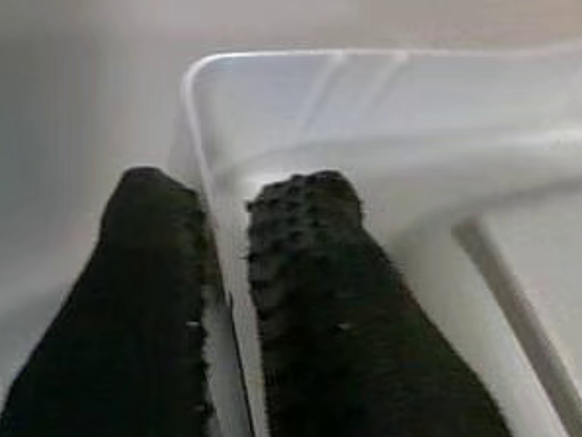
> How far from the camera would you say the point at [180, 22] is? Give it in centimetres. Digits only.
16.1
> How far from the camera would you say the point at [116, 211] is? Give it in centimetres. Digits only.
8.9
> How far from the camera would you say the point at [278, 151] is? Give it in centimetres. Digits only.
14.7
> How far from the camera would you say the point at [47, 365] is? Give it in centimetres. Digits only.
6.6
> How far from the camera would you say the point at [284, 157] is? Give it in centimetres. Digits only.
14.6
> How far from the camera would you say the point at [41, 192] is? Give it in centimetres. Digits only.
13.6
